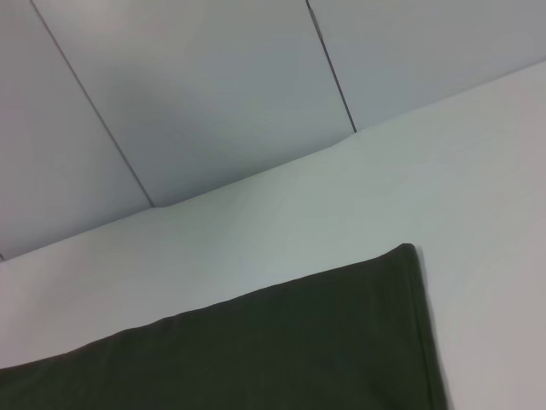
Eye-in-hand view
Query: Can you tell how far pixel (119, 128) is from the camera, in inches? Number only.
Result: 35.2
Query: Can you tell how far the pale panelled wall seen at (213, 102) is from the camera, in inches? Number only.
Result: 33.5
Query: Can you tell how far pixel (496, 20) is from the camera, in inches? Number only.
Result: 29.4
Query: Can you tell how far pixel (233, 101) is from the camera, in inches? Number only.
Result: 33.3
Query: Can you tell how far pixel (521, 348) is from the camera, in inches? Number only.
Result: 13.9
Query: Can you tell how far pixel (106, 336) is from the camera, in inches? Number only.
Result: 24.2
